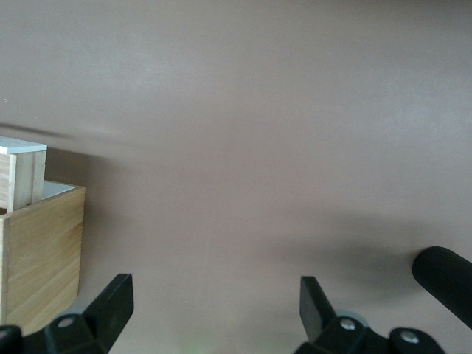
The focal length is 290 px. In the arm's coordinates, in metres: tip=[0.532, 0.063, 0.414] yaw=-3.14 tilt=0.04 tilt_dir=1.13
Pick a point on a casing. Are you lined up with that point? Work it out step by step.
Casing: at (41, 251)
Where the gripper would land: (234, 176)
Error right in the image ≈ -0.316 m
Error up in the image ≈ -0.104 m
Image right, in the arm's axes = (cos(yaw), sin(yaw)) = (cos(-3.14), sin(-3.14)) = (-1.000, -0.002)
Image up, in the arm's axes = (-sin(yaw), cos(yaw)) = (0.002, -1.000)
Move = error right × image right + error up × image up = -0.316 × (-1.000, -0.002) + (-0.104) × (0.002, -1.000) = (0.316, 0.105) m
New position = tip + move = (0.532, 0.063) + (0.316, 0.105) = (0.848, 0.168) m
Length of the move = √(0.316² + 0.105²) = 0.333 m
Lined up (within 0.02 m)? 0.333 ≥ 0.02, so no
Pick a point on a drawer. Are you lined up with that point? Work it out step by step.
Drawer: at (22, 177)
Where the gripper would land: (234, 176)
Error right in the image ≈ -0.303 m
Error up in the image ≈ 0.025 m
Image right, in the arm's axes = (cos(yaw), sin(yaw)) = (cos(-3.14), sin(-3.14)) = (-1.000, -0.002)
Image up, in the arm's axes = (-sin(yaw), cos(yaw)) = (0.002, -1.000)
Move = error right × image right + error up × image up = -0.303 × (-1.000, -0.002) + 0.025 × (0.002, -1.000) = (0.303, -0.024) m
New position = tip + move = (0.532, 0.063) + (0.303, -0.024) = (0.835, 0.039) m
Length of the move = √(0.303² + (-0.024)²) = 0.304 m
Lined up (within 0.02 m)? 0.304 ≥ 0.02, so no
